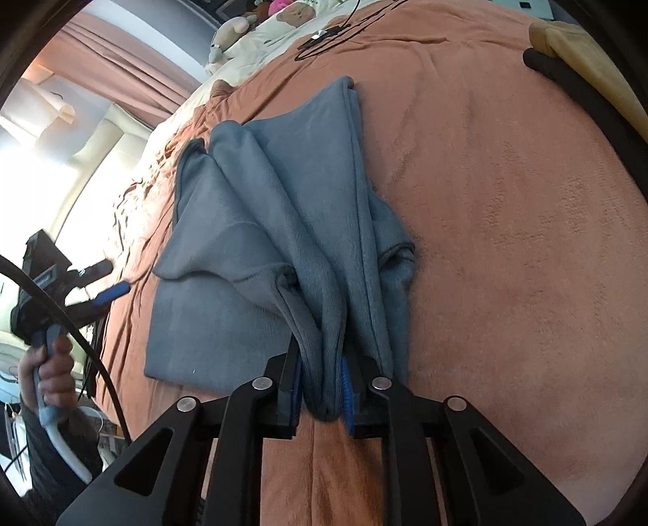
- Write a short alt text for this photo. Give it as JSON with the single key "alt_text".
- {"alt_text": "A black gripper holding the edge of a crumpled blue-grey cloth on a bed, with a second gripper held by a hand at the left"}
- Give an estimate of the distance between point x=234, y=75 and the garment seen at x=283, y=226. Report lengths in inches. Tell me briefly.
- The distance is about 39.0 inches.
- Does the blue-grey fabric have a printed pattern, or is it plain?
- Plain, with no print
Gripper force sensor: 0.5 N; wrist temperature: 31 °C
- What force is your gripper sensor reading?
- My gripper force sensor reads 0.5 N.
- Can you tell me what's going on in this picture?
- A black gripper is pinching a crumpled blue-grey cloth on a bed with an orange-pink cover, while a person's hand holds another gripper at the left.
